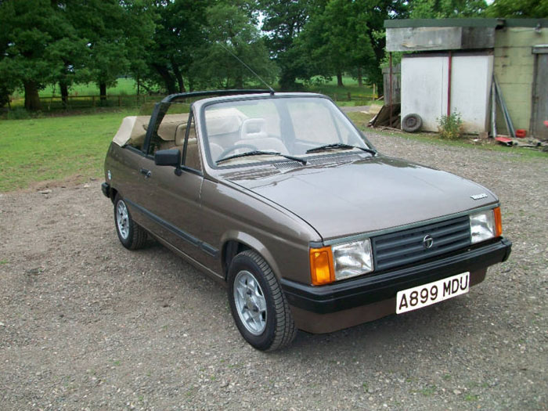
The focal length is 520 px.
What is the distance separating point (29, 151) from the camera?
47.7 ft

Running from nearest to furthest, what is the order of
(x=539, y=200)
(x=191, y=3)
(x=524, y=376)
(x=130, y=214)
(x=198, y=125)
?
(x=524, y=376) → (x=198, y=125) → (x=130, y=214) → (x=539, y=200) → (x=191, y=3)

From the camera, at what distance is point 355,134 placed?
4.87m

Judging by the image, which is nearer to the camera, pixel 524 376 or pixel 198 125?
pixel 524 376

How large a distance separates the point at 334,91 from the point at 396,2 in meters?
12.0

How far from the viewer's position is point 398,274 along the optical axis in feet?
10.6

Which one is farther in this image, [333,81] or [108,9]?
[333,81]

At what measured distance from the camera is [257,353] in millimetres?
3684

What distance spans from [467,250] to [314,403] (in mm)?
1476

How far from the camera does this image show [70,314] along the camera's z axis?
4477mm

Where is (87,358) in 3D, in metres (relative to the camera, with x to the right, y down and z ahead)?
(-1.32, 1.08, 3.71)

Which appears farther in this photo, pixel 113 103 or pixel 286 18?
pixel 286 18

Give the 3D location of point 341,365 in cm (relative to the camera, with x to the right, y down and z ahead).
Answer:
(45, 106, 349)

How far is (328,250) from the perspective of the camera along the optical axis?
308 cm

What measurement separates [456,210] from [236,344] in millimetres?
1817

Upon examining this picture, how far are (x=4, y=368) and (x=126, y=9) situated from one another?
35720 mm

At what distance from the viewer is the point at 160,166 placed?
4.81 metres

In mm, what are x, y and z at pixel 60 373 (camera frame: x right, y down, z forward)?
(-1436, 1128, 3533)

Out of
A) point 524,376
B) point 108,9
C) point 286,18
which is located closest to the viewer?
point 524,376

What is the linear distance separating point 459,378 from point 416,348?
0.43 m

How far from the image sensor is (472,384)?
3178mm

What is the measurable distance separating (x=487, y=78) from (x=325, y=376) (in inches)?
526

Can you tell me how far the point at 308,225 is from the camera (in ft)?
10.3
